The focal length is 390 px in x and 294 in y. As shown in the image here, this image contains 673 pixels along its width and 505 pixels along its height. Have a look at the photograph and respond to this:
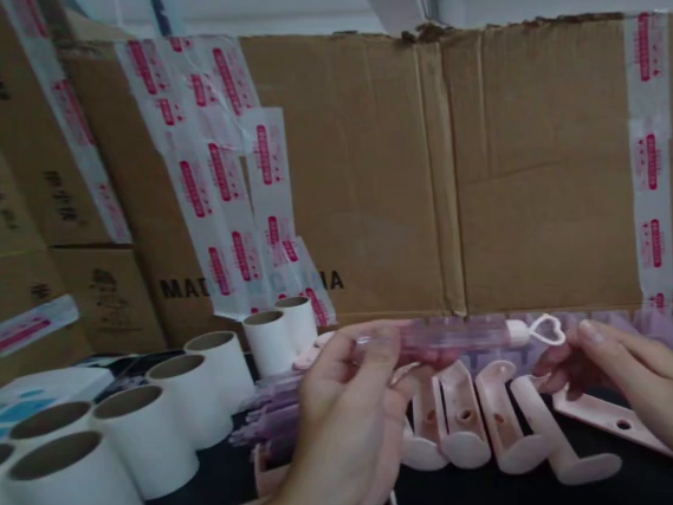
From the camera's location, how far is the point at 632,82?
32.9 centimetres

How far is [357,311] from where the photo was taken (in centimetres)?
52.9

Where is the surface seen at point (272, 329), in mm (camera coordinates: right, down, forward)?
(-63, 116, 489)

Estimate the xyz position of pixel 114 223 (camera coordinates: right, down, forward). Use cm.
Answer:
(-24.2, -4.6, 55.6)

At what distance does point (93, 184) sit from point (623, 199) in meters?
0.62

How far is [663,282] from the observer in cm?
40.0

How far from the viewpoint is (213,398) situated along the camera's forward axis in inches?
16.30

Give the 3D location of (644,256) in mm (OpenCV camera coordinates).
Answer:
(382, 10, 396)

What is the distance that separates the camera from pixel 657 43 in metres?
0.31

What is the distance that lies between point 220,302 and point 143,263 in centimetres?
11.0

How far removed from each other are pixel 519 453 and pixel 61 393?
0.46 meters

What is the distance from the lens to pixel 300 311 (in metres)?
0.51

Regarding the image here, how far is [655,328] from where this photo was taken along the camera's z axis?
16.29 inches

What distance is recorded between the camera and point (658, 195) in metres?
0.37

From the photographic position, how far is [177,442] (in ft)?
1.20

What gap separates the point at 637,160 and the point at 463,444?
42.2 centimetres

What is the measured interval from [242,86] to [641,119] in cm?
43.7
